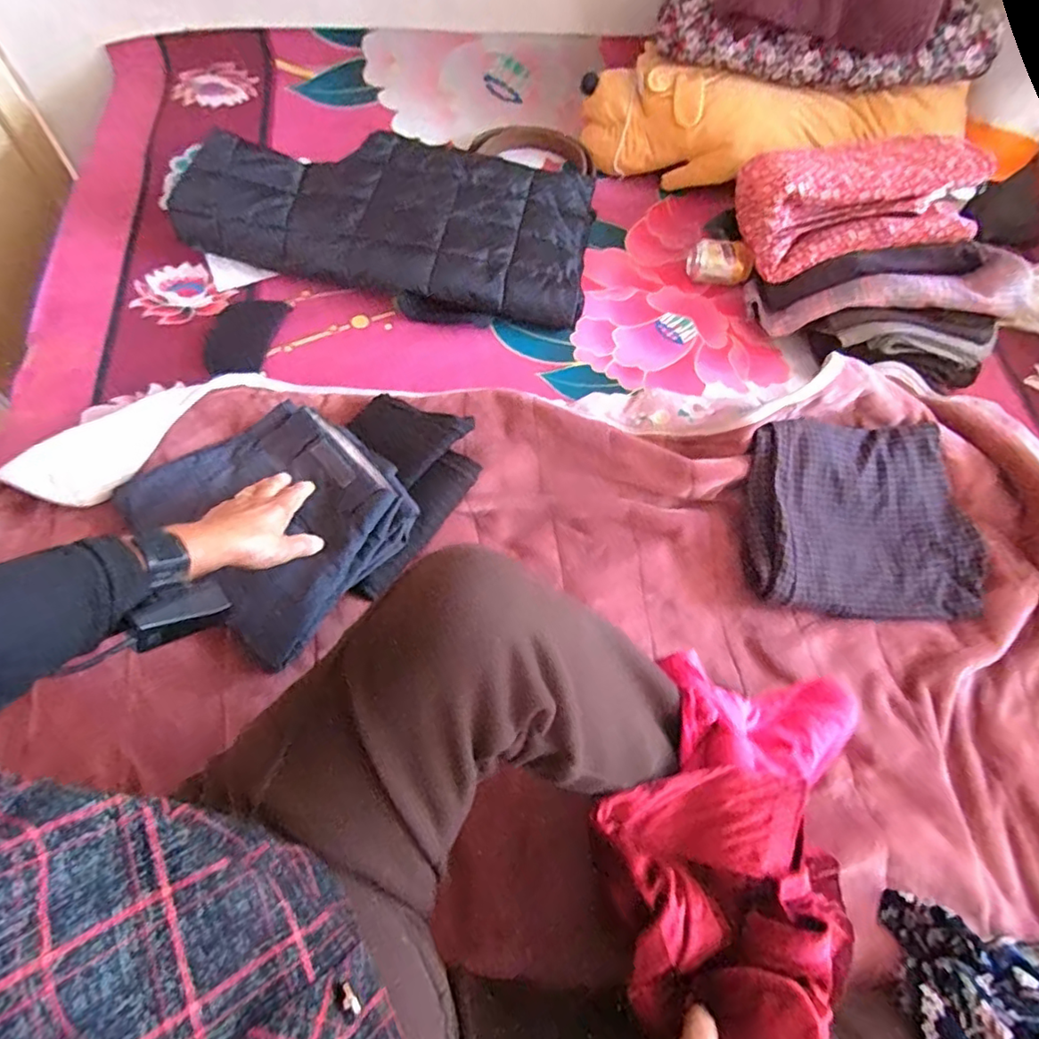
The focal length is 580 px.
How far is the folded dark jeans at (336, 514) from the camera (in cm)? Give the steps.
Endpoints: (131, 477), (299, 655)
Physical size ≈ 27.5 cm
Size in pixels = √((299 − 131)² + (655 − 477)²) = 245 px
Depth = focal length × physical size / size in pixels = 580 × 27.5 / 245 = 65.1 cm
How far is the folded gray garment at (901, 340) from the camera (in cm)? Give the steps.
Endpoints: (805, 330), (991, 353)
Physical size ≈ 28.2 cm
Size in pixels = √((991 − 805)² + (353 − 330)²) = 187 px
Depth = focal length × physical size / size in pixels = 580 × 28.2 / 187 = 87.5 cm
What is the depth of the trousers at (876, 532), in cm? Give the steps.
Endpoints: (740, 545), (984, 545)
Physical size ≈ 30.5 cm
Size in pixels = 984 − 740 = 244 px
Depth = focal length × physical size / size in pixels = 580 × 30.5 / 244 = 72.5 cm
